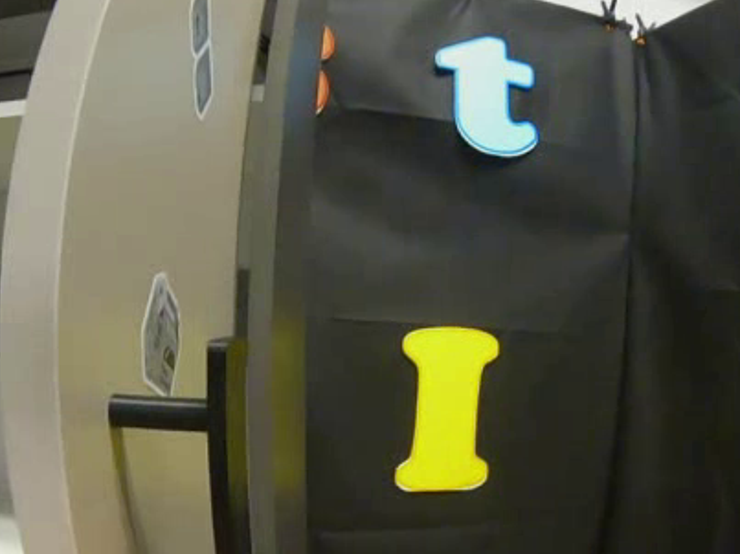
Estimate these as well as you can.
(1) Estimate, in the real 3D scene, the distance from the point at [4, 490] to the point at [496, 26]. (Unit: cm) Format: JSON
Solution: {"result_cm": 125}
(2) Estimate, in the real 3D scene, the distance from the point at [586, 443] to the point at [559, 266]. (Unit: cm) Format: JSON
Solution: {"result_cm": 38}
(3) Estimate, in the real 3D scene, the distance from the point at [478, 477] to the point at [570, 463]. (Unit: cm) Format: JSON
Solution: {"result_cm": 18}
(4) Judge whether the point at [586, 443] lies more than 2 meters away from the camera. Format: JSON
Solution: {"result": false}
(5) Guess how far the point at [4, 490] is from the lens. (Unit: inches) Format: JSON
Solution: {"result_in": 24}
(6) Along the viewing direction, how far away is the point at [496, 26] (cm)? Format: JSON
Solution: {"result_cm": 110}
